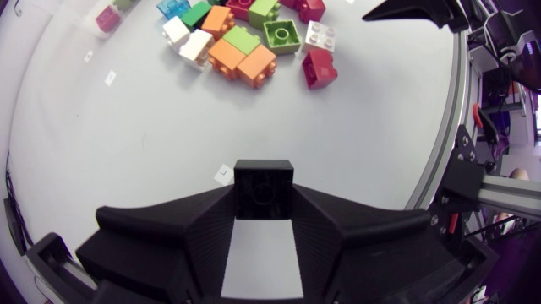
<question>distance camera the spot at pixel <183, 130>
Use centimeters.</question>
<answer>About 18.6 cm.</answer>
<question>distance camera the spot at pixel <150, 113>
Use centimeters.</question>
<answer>About 18.5 cm.</answer>
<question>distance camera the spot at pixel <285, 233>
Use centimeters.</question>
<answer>About 18.7 cm.</answer>
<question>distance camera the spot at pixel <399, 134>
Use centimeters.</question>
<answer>About 19.3 cm.</answer>
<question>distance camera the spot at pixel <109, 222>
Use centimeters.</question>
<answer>About 3.7 cm.</answer>
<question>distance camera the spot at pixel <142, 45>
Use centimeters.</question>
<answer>About 18.6 cm.</answer>
